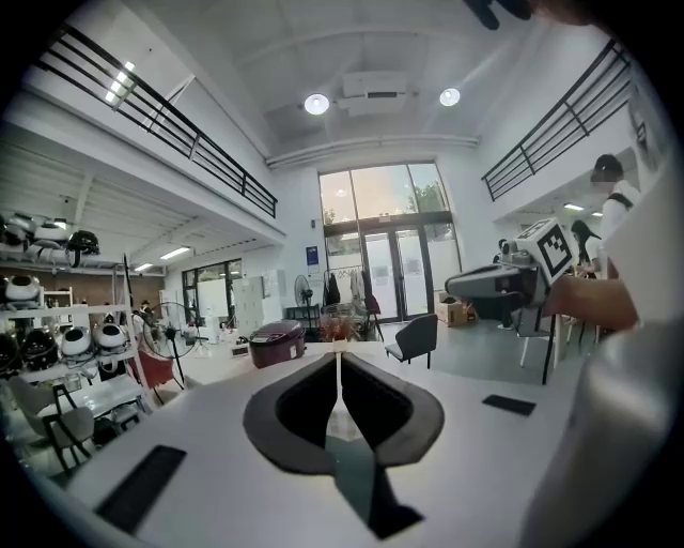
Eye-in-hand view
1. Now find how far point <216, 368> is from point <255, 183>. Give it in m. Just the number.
4.12
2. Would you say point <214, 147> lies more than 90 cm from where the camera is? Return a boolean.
True
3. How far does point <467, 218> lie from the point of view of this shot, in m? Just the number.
3.46
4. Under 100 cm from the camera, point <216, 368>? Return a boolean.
False
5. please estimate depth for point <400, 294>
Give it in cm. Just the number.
390
